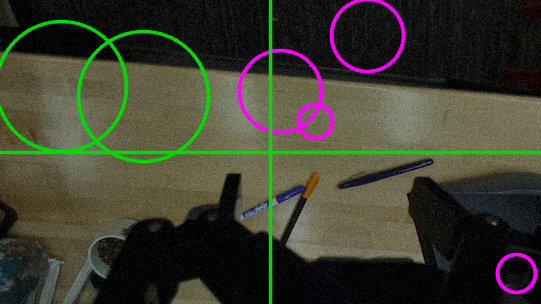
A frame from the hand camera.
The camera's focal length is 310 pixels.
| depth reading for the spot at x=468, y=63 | 52.1 inches |
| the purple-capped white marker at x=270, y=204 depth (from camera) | 18.5 inches |
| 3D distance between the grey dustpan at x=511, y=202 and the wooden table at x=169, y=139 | 20.6 inches |
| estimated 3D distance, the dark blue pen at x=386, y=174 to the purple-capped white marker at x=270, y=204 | 7.0 inches |
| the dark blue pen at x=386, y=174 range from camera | 18.1 inches |
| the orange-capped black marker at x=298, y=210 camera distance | 18.8 inches |
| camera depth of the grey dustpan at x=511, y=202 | 18.5 inches |
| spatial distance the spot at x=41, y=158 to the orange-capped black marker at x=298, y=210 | 15.7 inches |
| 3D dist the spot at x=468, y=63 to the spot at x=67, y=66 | 57.5 inches |
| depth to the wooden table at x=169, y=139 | 17.9 inches |
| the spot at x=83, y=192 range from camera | 19.1 inches |
